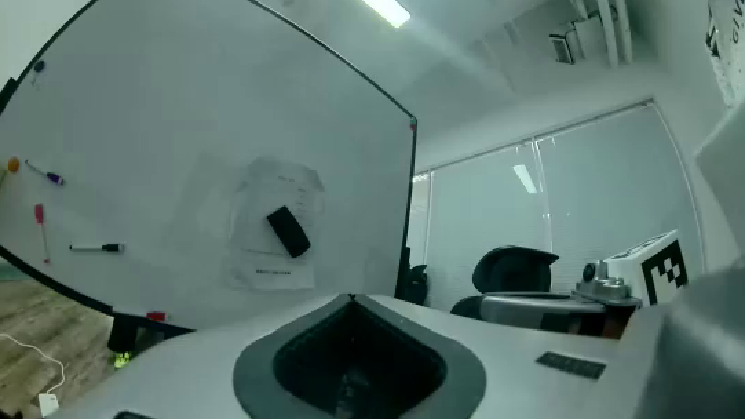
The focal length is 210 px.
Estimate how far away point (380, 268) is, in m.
0.655
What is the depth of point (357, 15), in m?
2.006
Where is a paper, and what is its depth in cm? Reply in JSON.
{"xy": [259, 262], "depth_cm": 43.7}
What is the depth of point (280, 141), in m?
0.515
